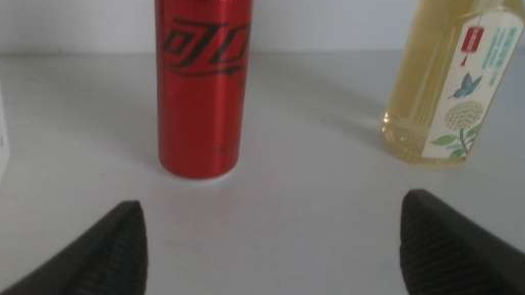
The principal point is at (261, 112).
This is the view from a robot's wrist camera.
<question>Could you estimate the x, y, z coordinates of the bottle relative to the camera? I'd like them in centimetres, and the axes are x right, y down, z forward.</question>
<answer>[13.4, -5.7, 30.0]</answer>
